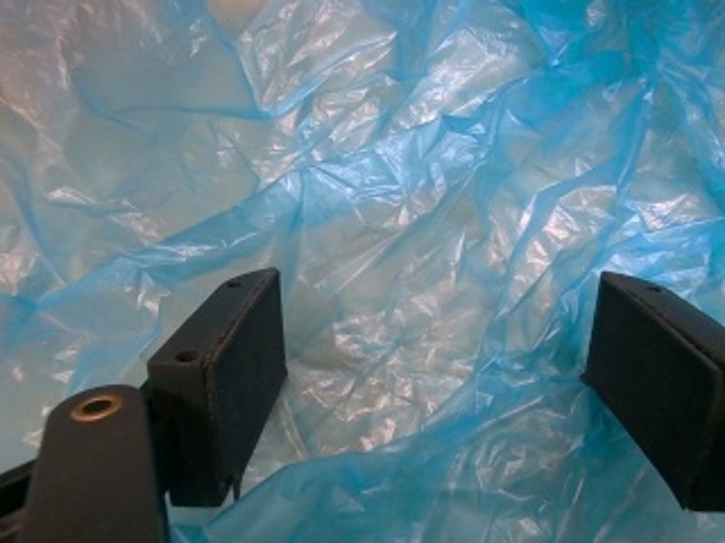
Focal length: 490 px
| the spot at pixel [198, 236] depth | 12.7cm. |
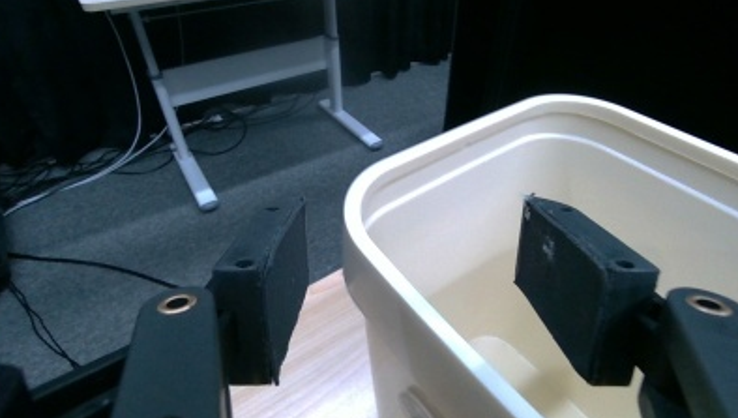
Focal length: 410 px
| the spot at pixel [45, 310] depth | 119.7cm. |
